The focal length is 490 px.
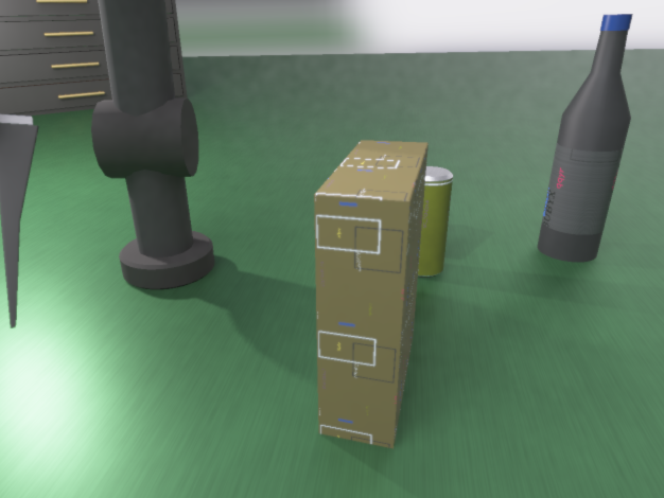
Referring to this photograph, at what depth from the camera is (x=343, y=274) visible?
1.094ft

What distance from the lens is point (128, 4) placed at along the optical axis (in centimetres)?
51.3

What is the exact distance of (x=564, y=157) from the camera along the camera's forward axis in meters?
0.646

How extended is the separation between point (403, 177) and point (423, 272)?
0.310m

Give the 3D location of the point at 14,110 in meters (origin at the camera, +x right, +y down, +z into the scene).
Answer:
(-1.192, -0.519, 1.794)

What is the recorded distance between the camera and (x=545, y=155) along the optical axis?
1.200m

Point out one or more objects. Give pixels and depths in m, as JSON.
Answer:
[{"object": "bottle", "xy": [588, 153], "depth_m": 0.625}, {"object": "box", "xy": [367, 287], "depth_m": 0.333}]

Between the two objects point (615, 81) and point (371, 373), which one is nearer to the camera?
point (371, 373)

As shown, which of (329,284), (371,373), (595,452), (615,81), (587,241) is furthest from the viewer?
(587,241)

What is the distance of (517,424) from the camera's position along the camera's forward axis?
413mm

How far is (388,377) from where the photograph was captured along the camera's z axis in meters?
0.359

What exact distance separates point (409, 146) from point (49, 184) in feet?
2.955

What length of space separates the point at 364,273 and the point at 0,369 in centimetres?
38.9

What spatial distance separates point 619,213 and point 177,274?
71.6cm

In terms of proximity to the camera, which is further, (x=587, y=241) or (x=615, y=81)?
(x=587, y=241)

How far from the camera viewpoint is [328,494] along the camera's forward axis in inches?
13.74

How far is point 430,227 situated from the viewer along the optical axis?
60.9 cm

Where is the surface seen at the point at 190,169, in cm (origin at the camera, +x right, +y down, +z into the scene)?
(-17.1, -9.6, 58.8)
